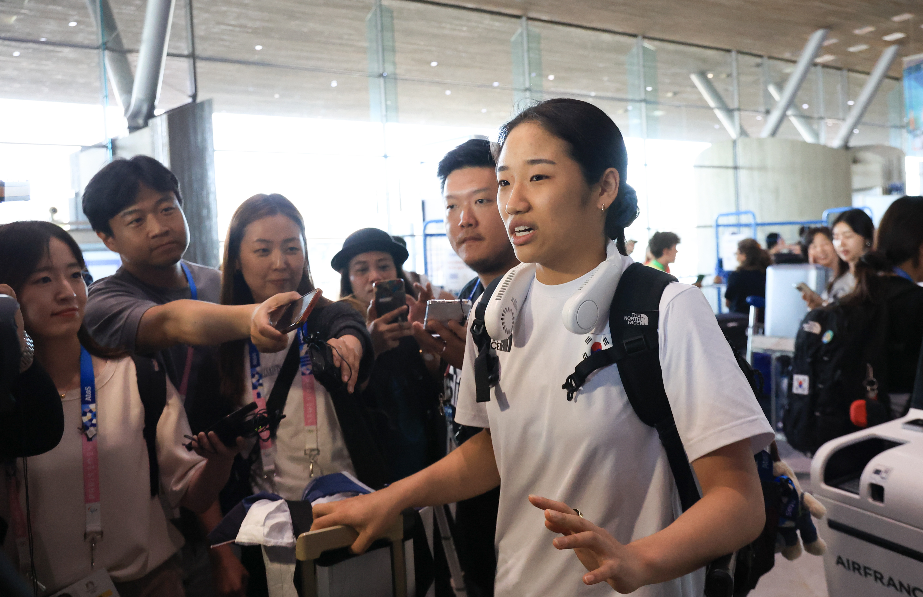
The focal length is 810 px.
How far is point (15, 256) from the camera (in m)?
1.522
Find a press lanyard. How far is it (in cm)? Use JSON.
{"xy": [88, 472], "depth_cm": 156.4}
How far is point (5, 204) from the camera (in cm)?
153.8
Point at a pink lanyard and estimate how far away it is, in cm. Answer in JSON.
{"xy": [307, 405], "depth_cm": 183.3}
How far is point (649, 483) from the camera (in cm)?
130.4
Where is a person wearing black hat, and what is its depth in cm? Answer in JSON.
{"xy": [393, 354], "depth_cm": 224.8}
